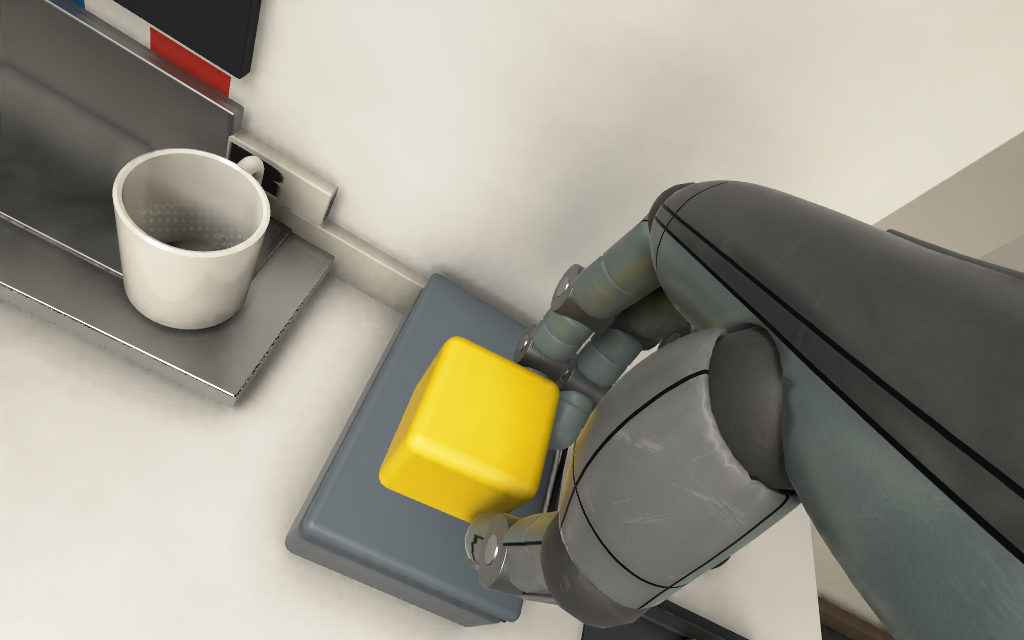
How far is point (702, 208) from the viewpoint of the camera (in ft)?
0.382

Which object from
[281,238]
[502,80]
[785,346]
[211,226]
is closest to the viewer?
[785,346]

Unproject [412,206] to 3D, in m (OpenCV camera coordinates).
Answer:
(-0.076, -0.087, 0.419)

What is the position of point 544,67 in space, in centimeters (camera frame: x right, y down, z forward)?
(1.9, -14.6, 31.4)

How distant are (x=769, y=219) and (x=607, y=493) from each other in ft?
0.188

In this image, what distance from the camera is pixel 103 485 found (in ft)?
1.102

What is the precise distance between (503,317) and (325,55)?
22.9 centimetres

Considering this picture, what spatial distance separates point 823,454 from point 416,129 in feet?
1.141

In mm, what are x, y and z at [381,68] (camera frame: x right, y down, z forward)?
(-82, -157, 341)

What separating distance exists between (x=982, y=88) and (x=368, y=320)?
0.433 meters

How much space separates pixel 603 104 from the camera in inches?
12.65

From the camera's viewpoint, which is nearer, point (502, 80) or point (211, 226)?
point (502, 80)

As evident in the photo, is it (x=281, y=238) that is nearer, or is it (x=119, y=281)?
(x=119, y=281)

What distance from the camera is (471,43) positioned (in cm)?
31.5

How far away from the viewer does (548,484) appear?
39.7 cm

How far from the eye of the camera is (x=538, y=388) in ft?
0.610

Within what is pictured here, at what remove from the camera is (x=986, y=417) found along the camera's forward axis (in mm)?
54

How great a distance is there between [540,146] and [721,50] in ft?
0.384

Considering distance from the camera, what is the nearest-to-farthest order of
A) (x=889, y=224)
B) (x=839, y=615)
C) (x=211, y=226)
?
(x=211, y=226) → (x=889, y=224) → (x=839, y=615)

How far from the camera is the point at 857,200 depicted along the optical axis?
324 millimetres

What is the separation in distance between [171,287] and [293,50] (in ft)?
0.547

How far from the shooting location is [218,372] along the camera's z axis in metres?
0.376

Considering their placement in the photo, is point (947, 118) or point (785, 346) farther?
point (947, 118)
